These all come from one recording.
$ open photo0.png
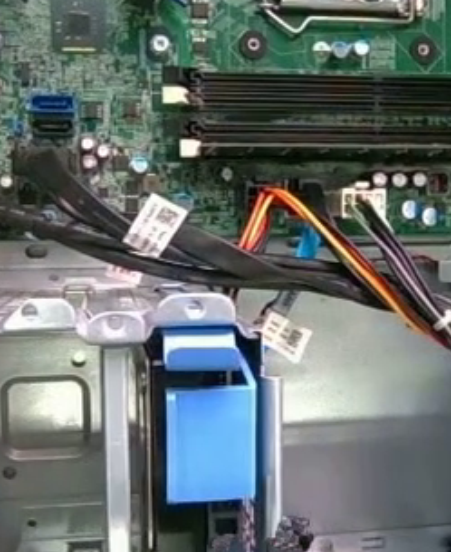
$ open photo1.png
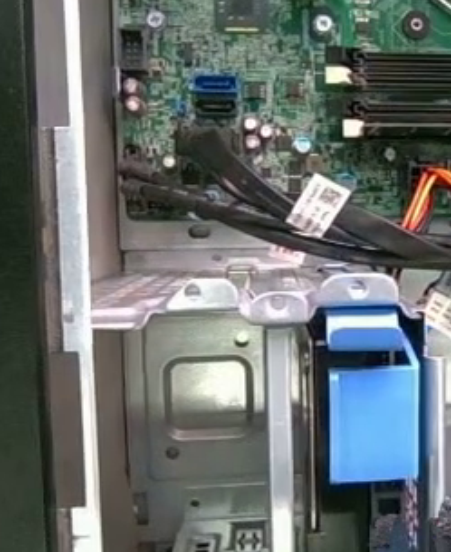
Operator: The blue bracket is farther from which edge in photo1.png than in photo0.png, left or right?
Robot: left
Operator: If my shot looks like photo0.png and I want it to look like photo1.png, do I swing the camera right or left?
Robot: left
